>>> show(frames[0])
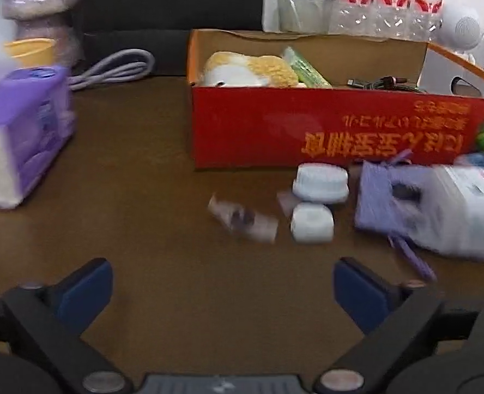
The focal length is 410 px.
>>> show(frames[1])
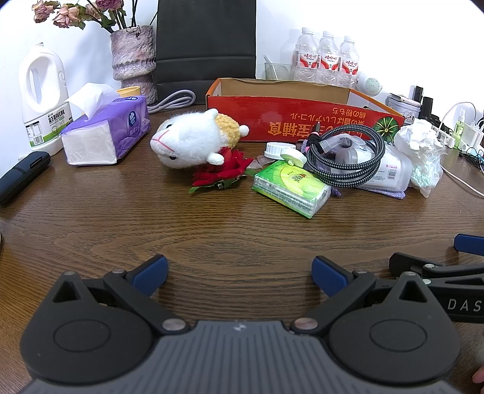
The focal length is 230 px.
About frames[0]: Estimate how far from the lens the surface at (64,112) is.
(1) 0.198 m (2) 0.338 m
2
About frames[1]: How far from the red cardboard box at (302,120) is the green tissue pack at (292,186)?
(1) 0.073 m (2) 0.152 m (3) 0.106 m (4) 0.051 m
2
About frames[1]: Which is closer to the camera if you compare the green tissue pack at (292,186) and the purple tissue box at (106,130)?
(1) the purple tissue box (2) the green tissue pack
2
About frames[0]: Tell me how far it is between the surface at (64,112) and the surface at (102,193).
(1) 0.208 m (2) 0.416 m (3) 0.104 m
3
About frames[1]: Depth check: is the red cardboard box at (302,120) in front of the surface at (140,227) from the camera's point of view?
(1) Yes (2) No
2
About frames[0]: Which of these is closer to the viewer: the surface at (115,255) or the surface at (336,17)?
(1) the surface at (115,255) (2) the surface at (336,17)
1
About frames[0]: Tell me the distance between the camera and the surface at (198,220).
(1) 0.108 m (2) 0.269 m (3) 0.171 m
2
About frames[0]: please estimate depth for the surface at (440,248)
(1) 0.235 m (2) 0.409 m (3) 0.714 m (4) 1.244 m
1
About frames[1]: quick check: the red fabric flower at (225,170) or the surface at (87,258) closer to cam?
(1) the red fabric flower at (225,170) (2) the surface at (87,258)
2
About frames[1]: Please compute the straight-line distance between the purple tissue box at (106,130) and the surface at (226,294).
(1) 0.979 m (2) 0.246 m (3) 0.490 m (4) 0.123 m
2
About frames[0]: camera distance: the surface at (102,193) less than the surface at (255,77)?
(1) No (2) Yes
2
